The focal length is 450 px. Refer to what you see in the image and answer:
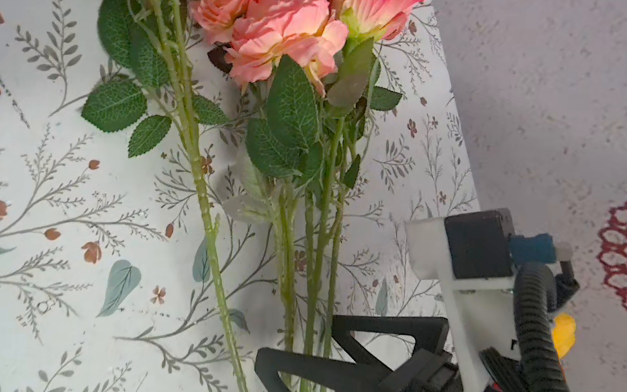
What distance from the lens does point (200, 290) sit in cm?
27.6

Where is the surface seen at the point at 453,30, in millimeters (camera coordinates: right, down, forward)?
(158, -186, 597)

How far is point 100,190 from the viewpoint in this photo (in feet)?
0.756

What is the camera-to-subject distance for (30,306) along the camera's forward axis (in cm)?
19.5

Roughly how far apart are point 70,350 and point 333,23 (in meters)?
0.236

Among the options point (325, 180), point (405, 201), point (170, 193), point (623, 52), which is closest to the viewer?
point (170, 193)

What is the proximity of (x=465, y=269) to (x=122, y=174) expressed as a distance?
0.190 m

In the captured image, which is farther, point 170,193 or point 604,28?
point 604,28

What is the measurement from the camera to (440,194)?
0.511 m

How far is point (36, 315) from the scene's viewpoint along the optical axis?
0.646 feet

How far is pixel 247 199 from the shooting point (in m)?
0.309

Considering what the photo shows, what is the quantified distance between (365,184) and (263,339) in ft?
0.546

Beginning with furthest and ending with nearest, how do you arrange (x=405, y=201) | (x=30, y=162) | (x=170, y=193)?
(x=405, y=201) → (x=170, y=193) → (x=30, y=162)

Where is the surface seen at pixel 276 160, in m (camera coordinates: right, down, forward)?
(-0.025, -0.020, 0.278)

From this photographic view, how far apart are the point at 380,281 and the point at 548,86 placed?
0.297 m

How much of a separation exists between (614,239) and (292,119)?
440mm

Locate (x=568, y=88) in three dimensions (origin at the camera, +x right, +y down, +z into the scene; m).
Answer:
(0.252, -0.106, 0.549)

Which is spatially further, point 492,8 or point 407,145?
point 492,8

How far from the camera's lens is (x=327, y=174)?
30.4 cm

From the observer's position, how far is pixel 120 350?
23.1cm

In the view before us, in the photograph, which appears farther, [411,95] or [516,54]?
[516,54]

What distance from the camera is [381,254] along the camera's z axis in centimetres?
42.2
